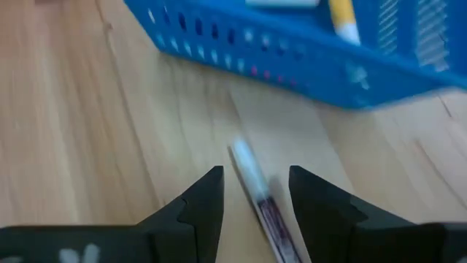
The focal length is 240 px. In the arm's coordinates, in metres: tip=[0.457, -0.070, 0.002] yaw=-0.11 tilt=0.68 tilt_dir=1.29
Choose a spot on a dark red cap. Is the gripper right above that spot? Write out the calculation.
Dark red cap: pixel (275, 222)
Spot straight below the gripper: (252, 176)
Offset right in the image ≈ 0.010 m
Offset up in the image ≈ -0.022 m
Image right, in the arm's axes = (cos(yaw), sin(yaw)) = (cos(-0.11), sin(-0.11)) = (0.994, -0.110)
Image up, in the arm's axes = (-sin(yaw), cos(yaw)) = (0.110, 0.994)
Move = offset right × image right + offset up × image up = 0.010 × (0.994, -0.110) + (-0.022) × (0.110, 0.994) = (0.008, -0.023) m
New position = tip + move = (0.457, -0.070) + (0.008, -0.023) = (0.465, -0.093) m
Length of the move = √(0.008² + (-0.023)²) = 0.024 m
Lined up (within 0.02 m)? 0.024 ≥ 0.02, so no
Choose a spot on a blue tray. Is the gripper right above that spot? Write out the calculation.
Blue tray: pixel (306, 58)
Spot straight below the gripper: (252, 176)
Offset right in the image ≈ 0.016 m
Offset up in the image ≈ 0.044 m
Image right, in the arm's axes = (cos(yaw), sin(yaw)) = (cos(-0.11), sin(-0.11)) = (0.994, -0.110)
Image up, in the arm's axes = (-sin(yaw), cos(yaw)) = (0.110, 0.994)
Move = offset right × image right + offset up × image up = 0.016 × (0.994, -0.110) + 0.044 × (0.110, 0.994) = (0.021, 0.042) m
New position = tip + move = (0.457, -0.070) + (0.021, 0.042) = (0.478, -0.028) m
Length of the move = √(0.021² + 0.042²) = 0.047 m
Lined up (within 0.02 m)? 0.047 ≥ 0.02, so no
